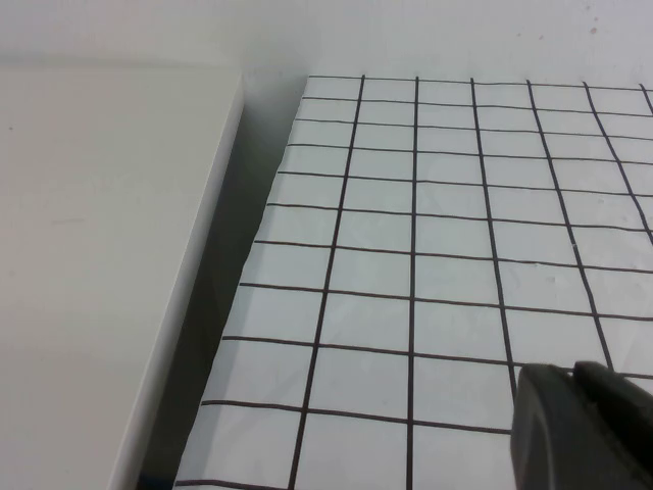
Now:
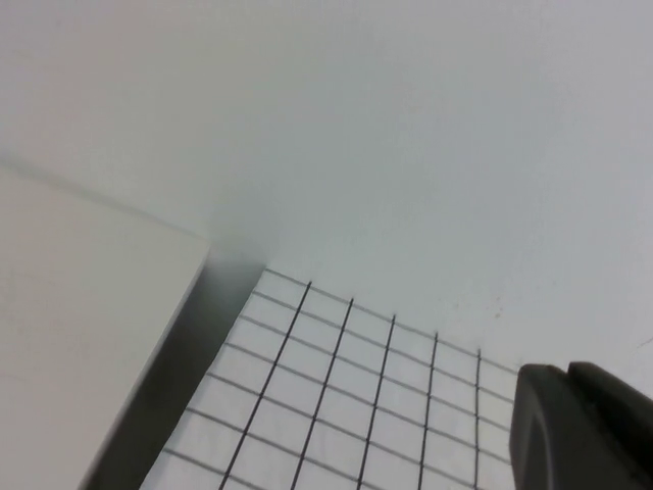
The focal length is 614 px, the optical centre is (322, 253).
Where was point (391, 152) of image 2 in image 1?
out of view
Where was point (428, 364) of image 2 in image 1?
[528, 108]
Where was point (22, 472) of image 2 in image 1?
[105, 303]
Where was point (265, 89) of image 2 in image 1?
out of view
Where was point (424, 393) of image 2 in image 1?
[535, 131]
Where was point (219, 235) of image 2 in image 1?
[246, 54]
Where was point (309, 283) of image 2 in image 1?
[362, 76]
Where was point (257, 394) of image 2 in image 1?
[342, 180]
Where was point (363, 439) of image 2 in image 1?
[480, 187]
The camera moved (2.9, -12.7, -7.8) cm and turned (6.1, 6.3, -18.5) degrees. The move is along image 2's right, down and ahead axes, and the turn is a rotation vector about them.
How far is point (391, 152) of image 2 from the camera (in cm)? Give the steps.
In image 1: out of view, so can't triangulate
Estimated depth ≈ 56.4 cm
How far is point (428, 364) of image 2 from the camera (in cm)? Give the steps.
In image 1: (528, 108)
Lens distortion: small
Corrected for the turn = (528, 108) rotated by (-6.1, -6.3, 18.5) degrees = (477, 237)
Shift in y = 237 - 364 = -127 px
Pixels from centre = 237 - 253 = -16 px
Depth = (focal length * move down - pixels from centre * move ahead) / shift = (614 * (-12.7) - (-16) * (-7.8)) / (-127) = (-7797.8 - 124.8) / (-127) = -7922.6 / (-127) = 62.4 cm
